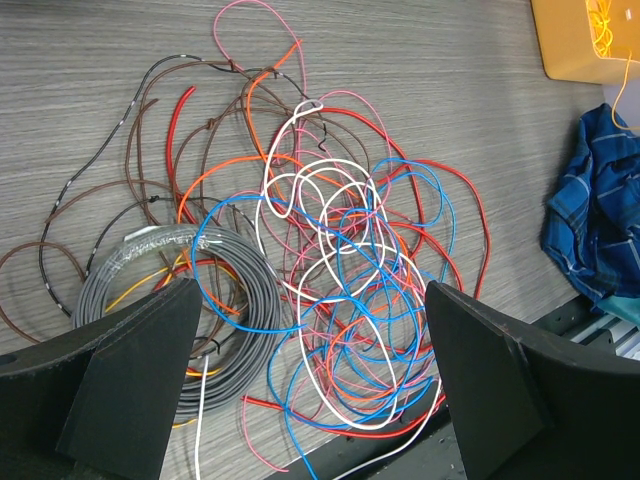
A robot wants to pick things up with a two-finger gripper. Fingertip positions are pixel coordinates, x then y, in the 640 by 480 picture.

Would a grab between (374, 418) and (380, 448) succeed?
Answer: Yes

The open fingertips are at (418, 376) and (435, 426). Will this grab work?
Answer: Yes

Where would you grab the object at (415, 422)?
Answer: [[392, 451], [402, 400]]

